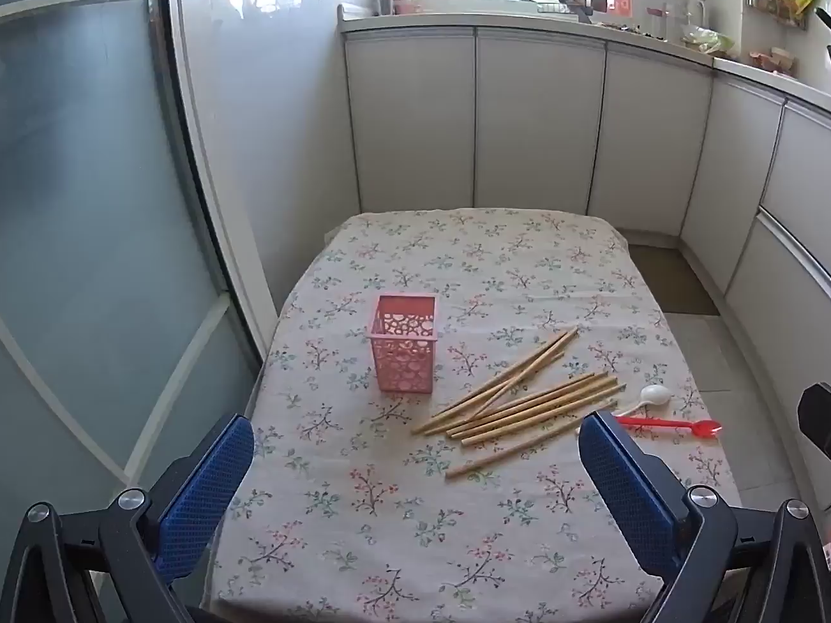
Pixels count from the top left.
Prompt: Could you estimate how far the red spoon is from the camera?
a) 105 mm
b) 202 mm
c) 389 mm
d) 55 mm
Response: c) 389 mm

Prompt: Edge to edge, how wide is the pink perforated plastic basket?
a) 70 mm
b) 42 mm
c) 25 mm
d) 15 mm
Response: a) 70 mm

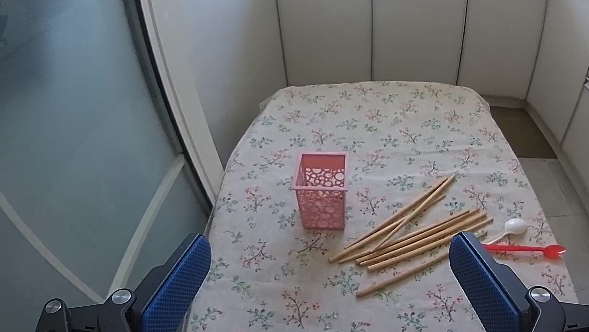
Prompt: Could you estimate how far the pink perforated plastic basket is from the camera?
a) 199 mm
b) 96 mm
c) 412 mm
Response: c) 412 mm

